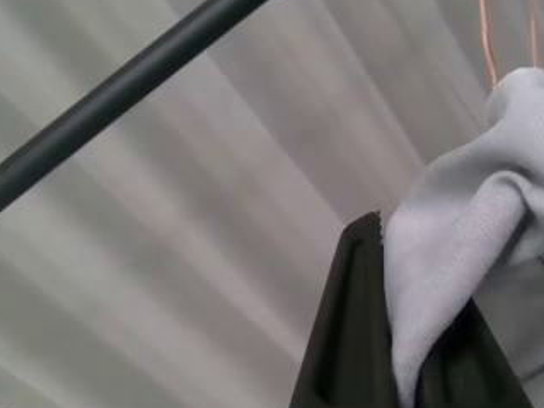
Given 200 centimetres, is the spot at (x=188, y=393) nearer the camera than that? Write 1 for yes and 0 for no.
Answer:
1
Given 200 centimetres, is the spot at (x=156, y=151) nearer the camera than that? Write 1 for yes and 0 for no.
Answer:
1
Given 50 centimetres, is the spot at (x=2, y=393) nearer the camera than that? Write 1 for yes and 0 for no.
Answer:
0
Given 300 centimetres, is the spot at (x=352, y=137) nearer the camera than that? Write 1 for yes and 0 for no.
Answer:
1
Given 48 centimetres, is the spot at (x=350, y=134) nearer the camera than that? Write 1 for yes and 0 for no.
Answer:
0
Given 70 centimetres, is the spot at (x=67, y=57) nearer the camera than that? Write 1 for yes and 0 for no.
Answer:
0
